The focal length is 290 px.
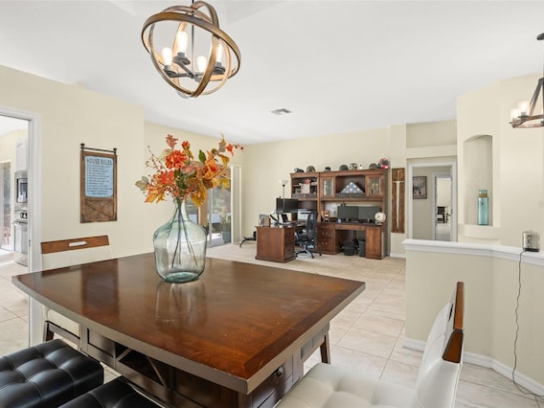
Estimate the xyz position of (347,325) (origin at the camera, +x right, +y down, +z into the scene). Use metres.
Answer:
(0.78, 1.26, 3.04)

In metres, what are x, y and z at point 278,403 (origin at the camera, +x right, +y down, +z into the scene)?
(0.02, 0.78, 1.14)

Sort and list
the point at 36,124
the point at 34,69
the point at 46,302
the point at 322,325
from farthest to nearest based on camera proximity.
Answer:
the point at 34,69, the point at 36,124, the point at 46,302, the point at 322,325

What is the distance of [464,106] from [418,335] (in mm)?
3793

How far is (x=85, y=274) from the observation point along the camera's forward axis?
1696 mm

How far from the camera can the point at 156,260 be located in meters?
1.51

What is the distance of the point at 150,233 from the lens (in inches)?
239

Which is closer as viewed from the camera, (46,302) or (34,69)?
(46,302)

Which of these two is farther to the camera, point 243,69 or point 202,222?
point 202,222

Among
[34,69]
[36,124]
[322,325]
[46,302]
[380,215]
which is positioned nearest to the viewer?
[322,325]

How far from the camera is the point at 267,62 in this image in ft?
11.2

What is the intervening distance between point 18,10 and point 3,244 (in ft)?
21.8

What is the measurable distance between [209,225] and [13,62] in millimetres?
5026

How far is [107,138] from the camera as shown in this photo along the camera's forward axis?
359 cm

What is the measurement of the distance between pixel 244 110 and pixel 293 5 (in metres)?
2.87

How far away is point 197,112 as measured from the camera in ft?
17.5

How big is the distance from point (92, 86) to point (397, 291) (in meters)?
5.14

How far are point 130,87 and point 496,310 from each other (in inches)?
189

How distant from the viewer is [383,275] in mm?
4978

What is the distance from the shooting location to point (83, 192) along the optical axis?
3.35 meters

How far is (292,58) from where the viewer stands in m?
3.34

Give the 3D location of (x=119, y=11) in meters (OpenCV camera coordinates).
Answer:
(-1.31, -1.66, 2.47)

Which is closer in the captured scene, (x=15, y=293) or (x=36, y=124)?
(x=36, y=124)
